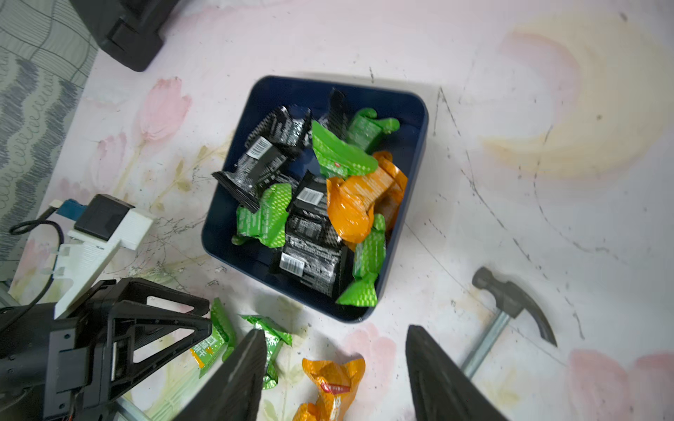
Question: how much to nudge the hand left or right for the hammer seen at x=510, y=294
(in centimetres) Round it.
Answer: right by 14 cm

Question: Going 34 cm along the direction the fingers point: short of the navy storage box seen at x=379, y=100 still? (yes/no)
Answer: no

Question: How should I move, left or right, to get my gripper in line with the navy storage box seen at x=379, y=100?
Answer: right

Question: How much should the claw move across and up or down to aim at the orange packet seen at x=331, y=383, in centimetres? Round it.
Answer: left by 0 cm, down by 14 cm

Question: If the end effector travels 4 cm straight along where it's pointed, does it stop short of the orange packet seen at x=331, y=383? (yes/no)
Answer: yes

